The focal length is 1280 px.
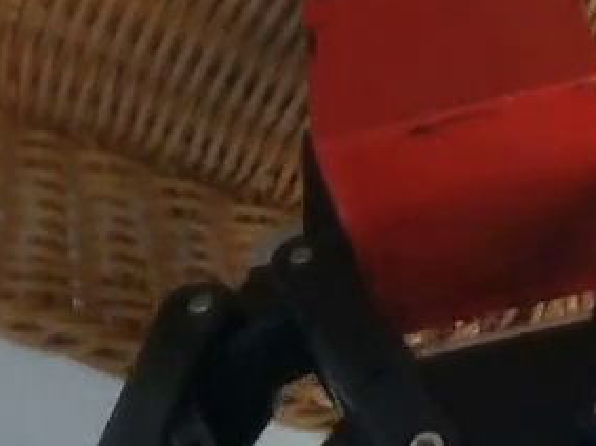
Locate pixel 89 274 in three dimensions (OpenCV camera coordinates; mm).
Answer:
(-51, 13, 313)

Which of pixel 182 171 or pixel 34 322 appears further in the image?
pixel 182 171

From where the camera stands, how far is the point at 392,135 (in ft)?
0.576

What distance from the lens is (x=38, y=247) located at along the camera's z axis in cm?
30.9

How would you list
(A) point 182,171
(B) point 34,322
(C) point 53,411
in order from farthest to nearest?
(C) point 53,411 → (A) point 182,171 → (B) point 34,322

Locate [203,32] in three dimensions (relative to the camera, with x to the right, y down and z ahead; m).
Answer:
(-0.023, -0.046, 0.318)

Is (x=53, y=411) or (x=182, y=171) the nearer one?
(x=182, y=171)

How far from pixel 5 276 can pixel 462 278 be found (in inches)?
5.58

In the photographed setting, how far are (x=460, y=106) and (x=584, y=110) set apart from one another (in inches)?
0.66

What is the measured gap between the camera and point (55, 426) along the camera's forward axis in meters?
0.416

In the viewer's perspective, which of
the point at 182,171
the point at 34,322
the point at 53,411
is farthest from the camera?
the point at 53,411

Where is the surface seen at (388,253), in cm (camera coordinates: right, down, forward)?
(1.3, 0.5, 18.9)

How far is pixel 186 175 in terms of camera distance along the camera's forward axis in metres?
0.343

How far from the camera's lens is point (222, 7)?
0.313 metres

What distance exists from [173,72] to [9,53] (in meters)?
0.039

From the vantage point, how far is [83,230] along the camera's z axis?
0.319 metres

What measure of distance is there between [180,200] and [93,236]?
29 mm

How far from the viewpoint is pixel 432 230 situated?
0.187 meters

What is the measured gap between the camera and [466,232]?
0.187m

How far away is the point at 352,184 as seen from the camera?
0.593 feet

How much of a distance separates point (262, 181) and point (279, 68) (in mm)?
36
